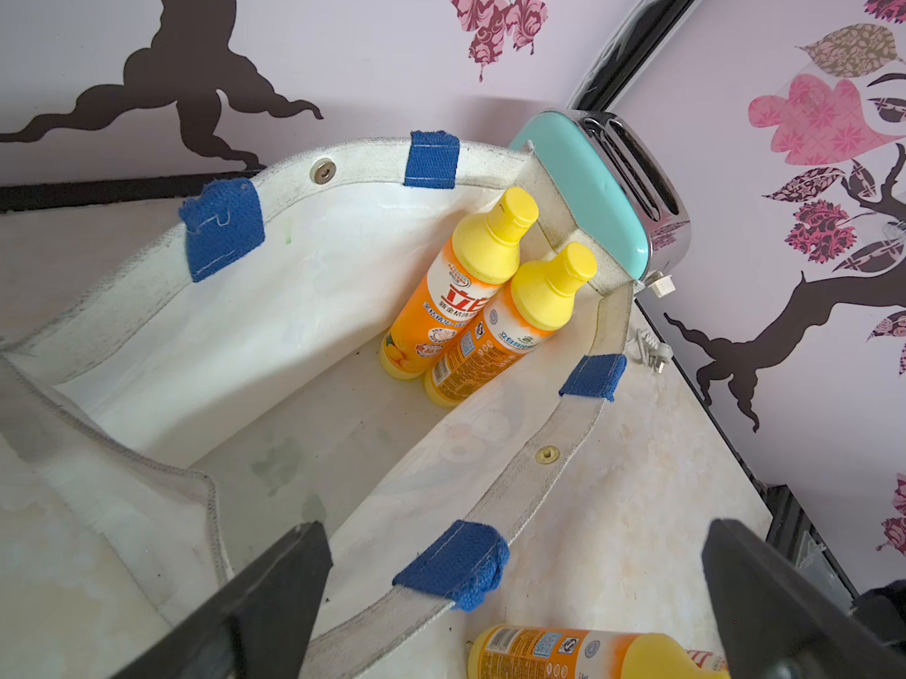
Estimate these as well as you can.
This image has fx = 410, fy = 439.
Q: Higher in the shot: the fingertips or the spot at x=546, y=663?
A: the fingertips
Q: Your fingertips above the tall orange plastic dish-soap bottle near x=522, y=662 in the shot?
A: yes
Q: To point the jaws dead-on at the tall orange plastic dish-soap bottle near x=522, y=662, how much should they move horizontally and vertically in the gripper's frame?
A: right: 1 cm, down: 26 cm
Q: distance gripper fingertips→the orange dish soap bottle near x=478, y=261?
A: 22 cm
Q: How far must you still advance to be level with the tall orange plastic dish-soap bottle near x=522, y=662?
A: 10 cm
